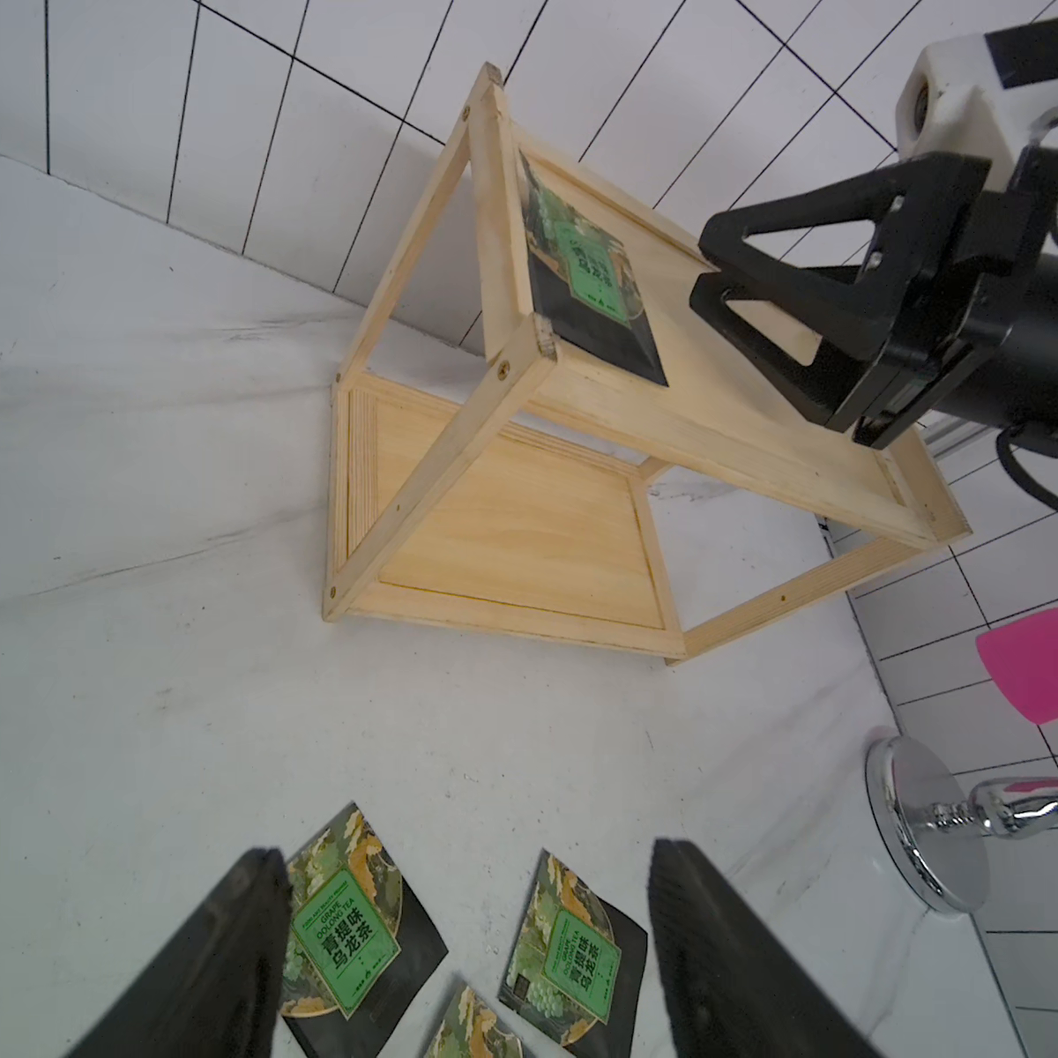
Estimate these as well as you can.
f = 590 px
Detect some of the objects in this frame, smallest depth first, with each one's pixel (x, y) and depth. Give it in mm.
1. black green packet: [361, 944]; 295 mm
2. black green packet: [575, 972]; 345 mm
3. wooden shelf rack: [519, 507]; 464 mm

